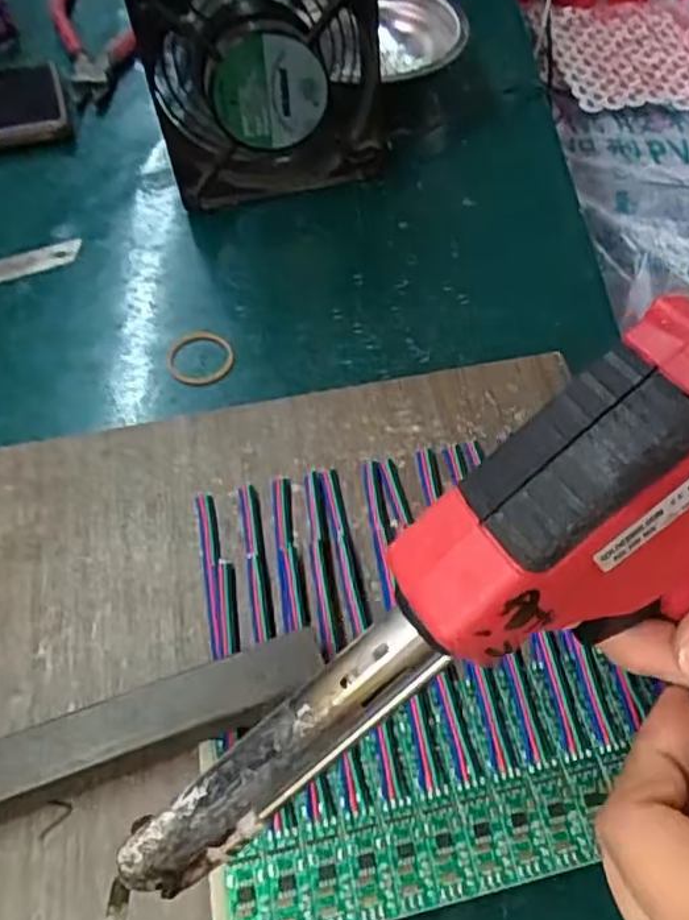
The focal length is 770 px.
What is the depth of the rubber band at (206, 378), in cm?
38.4
